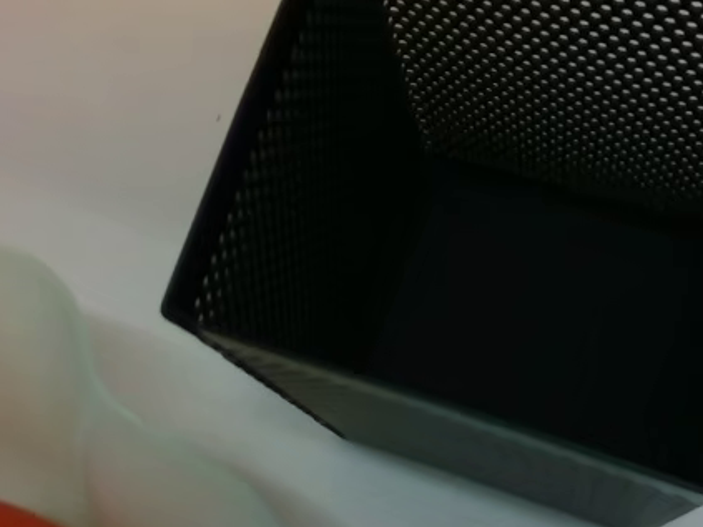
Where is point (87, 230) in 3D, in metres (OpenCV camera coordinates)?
(-0.067, -0.008, 0.259)

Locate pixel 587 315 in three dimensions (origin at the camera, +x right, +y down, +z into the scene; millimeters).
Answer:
(53, 12, 227)

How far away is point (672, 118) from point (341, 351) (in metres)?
0.083

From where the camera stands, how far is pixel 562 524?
0.709ft

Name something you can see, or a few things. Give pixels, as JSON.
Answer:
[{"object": "black mesh pen holder", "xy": [535, 226]}]

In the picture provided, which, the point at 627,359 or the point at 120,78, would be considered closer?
the point at 627,359

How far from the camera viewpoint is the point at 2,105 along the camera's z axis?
27.6 cm

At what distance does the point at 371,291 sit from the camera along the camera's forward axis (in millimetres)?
231

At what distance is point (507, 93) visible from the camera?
0.697 ft

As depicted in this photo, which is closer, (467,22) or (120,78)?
(467,22)

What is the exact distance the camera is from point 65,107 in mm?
272

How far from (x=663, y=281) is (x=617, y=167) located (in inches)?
1.11

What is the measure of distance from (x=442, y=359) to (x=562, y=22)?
0.080 meters

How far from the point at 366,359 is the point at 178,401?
0.046 meters

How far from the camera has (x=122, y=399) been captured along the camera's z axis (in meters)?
0.244

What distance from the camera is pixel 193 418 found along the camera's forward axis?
23.8 centimetres

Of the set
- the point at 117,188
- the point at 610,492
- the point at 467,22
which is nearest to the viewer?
the point at 610,492

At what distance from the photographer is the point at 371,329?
0.234 meters
